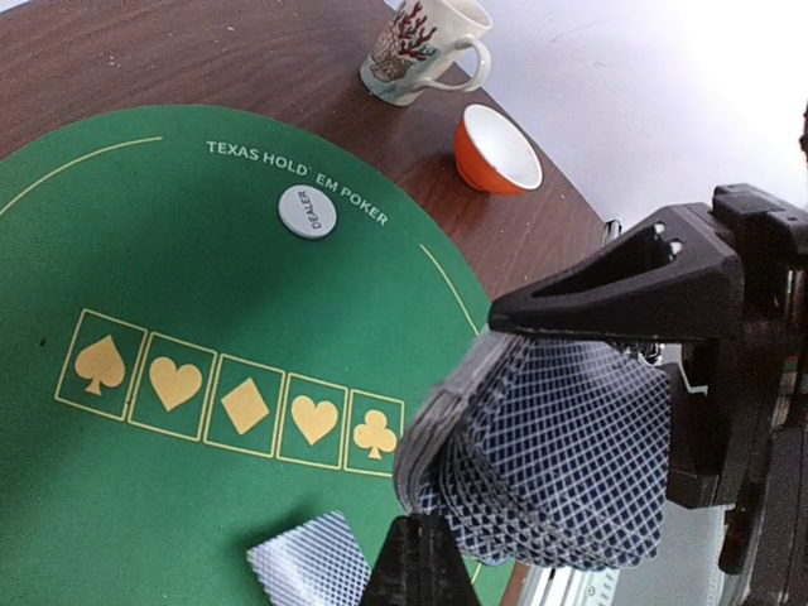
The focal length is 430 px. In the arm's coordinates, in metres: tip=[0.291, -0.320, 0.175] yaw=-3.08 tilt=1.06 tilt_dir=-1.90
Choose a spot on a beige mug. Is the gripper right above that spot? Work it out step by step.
Beige mug: at (427, 32)
Spot straight below the gripper: (263, 521)
Offset right in the image ≈ 0.042 m
Offset up in the image ≈ 0.411 m
Image right, in the arm's axes = (cos(yaw), sin(yaw)) = (cos(-3.08), sin(-3.08)) = (-0.998, -0.062)
Image up, in the arm's axes = (-sin(yaw), cos(yaw)) = (0.062, -0.998)
Move = offset right × image right + offset up × image up = 0.042 × (-0.998, -0.062) + 0.411 × (0.062, -0.998) = (-0.016, -0.413) m
New position = tip + move = (0.291, -0.320) + (-0.016, -0.413) = (0.275, -0.733) m
Distance to move = √((-0.016)² + (-0.413)²) = 0.413 m
Lined up (within 0.02 m)? 0.413 ≥ 0.02, so no
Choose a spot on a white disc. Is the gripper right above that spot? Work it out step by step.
White disc: at (307, 211)
Spot straight below the gripper: (263, 521)
Offset right in the image ≈ -0.002 m
Offset up in the image ≈ 0.220 m
Image right, in the arm's axes = (cos(yaw), sin(yaw)) = (cos(-3.08), sin(-3.08)) = (-0.998, -0.062)
Image up, in the arm's axes = (-sin(yaw), cos(yaw)) = (0.062, -0.998)
Move = offset right × image right + offset up × image up = -0.002 × (-0.998, -0.062) + 0.220 × (0.062, -0.998) = (0.016, -0.219) m
New position = tip + move = (0.291, -0.320) + (0.016, -0.219) = (0.307, -0.539) m
Distance to move = √(0.016² + (-0.219)²) = 0.220 m
Lined up (within 0.02 m)? 0.220 ≥ 0.02, so no
